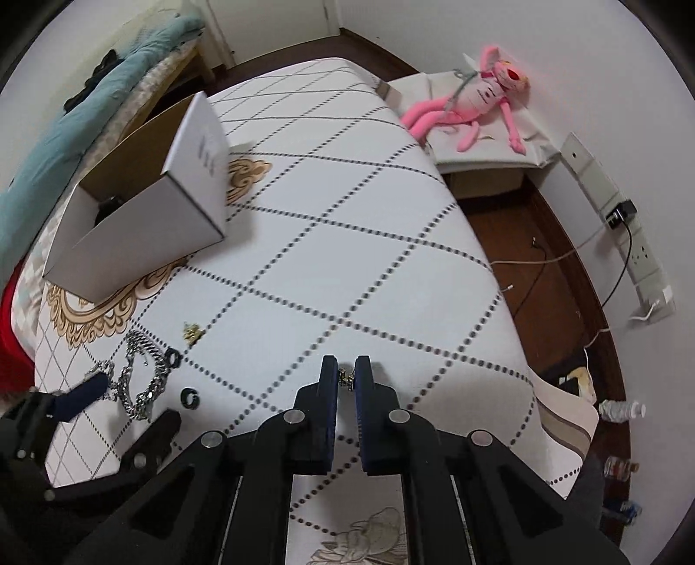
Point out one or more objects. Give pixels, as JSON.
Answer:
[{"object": "small gold earring", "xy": [344, 377]}]

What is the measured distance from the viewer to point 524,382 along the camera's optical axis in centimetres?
11.5

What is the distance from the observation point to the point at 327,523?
104mm

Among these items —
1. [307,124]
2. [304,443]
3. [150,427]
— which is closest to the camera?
[304,443]

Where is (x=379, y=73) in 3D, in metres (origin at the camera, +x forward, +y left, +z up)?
(1.013, -0.174, 1.131)

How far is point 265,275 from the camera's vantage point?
0.158 metres

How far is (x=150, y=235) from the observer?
0.462 ft

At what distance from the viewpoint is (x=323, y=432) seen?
68 mm

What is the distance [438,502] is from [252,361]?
124 millimetres

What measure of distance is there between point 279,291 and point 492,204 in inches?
28.36

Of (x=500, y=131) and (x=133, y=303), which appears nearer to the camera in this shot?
(x=133, y=303)

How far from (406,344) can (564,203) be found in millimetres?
670

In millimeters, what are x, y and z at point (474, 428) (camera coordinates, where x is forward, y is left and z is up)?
(112, -65, -67)

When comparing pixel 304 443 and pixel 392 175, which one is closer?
pixel 304 443

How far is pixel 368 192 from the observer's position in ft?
0.553

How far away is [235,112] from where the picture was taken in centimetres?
24.5

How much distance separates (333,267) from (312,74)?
28.7 centimetres

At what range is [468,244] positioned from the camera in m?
0.145
